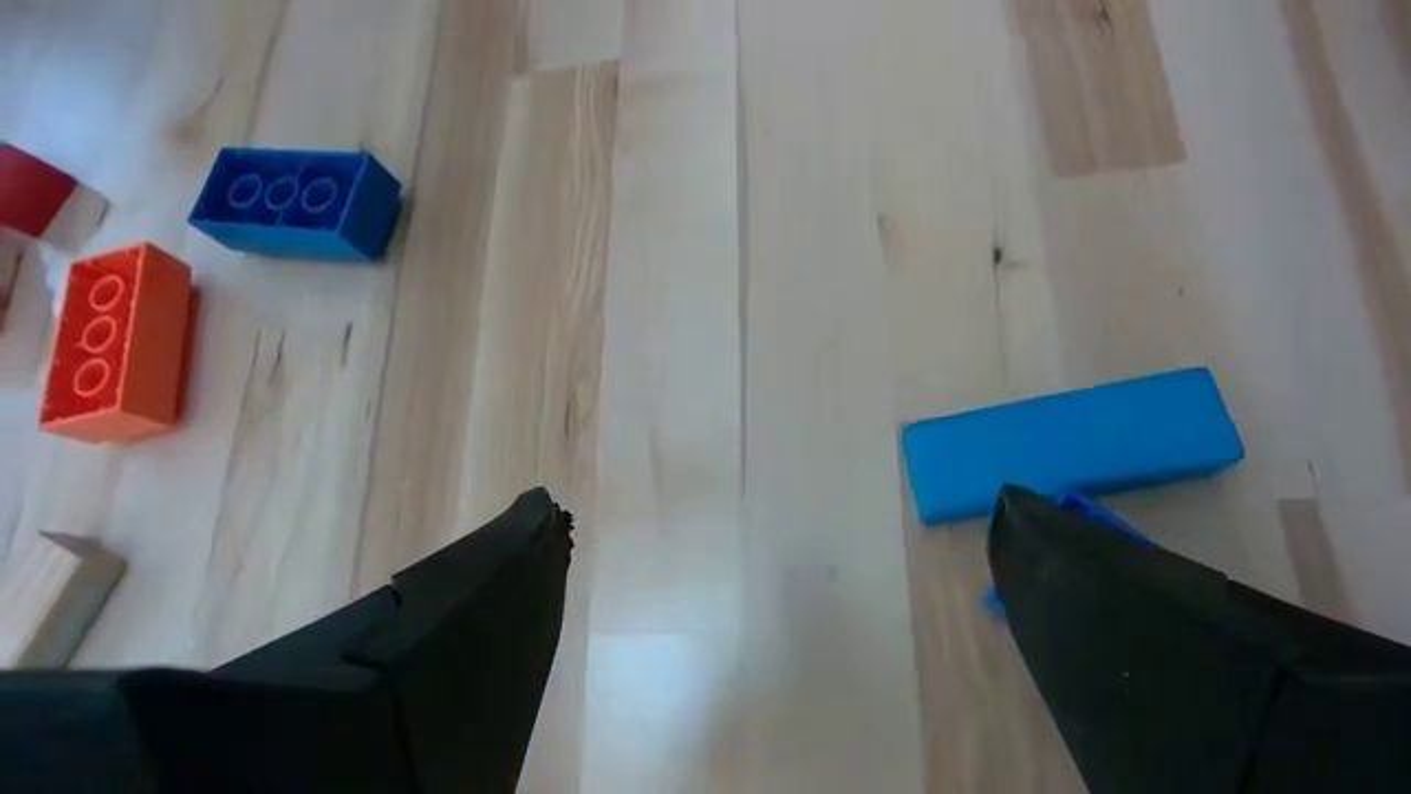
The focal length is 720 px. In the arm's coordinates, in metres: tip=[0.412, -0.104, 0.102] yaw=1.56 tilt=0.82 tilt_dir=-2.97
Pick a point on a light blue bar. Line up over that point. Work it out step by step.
Light blue bar: pixel (1074, 448)
Where the gripper would land: (815, 621)
Error right in the picture ≈ 0.067 m
Error up in the picture ≈ 0.036 m
Picture right, in the arm's axes = (cos(yaw), sin(yaw)) = (cos(1.56), sin(1.56)) = (0.011, 1.000)
Picture up, in the arm's axes = (-sin(yaw), cos(yaw)) = (-1.000, 0.011)
Move = error right × picture right + error up × picture up = 0.067 × (0.011, 1.000) + 0.036 × (-1.000, 0.011) = (-0.035, 0.067) m
New position = tip + move = (0.412, -0.104) + (-0.035, 0.067) = (0.377, -0.037) m
Distance to move = √((-0.035)² + 0.067²) = 0.076 m
Already lined up (within 0.02 m)? 0.076 ≥ 0.02, so no
